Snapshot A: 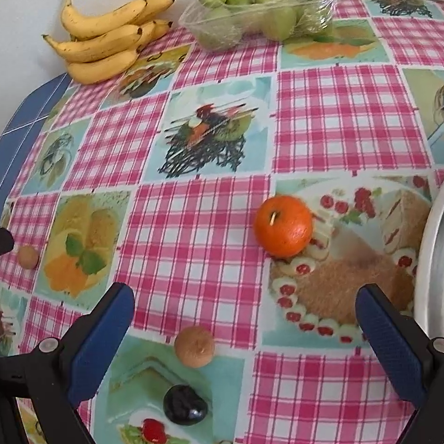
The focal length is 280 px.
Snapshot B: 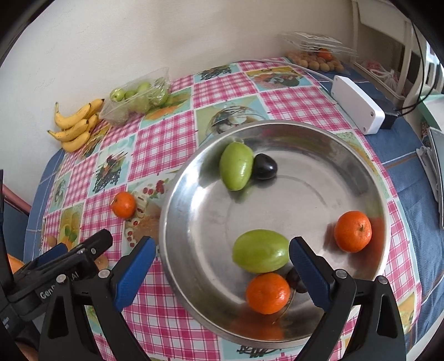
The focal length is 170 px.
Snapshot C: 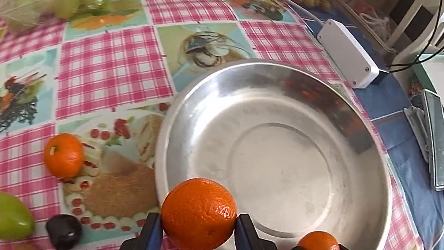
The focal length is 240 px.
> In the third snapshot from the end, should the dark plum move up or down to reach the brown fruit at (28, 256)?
up
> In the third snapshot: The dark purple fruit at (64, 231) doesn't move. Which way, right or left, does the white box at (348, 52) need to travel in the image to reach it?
left
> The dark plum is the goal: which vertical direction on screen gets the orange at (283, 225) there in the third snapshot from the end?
down
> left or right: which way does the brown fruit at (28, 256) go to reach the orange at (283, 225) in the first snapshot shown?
right
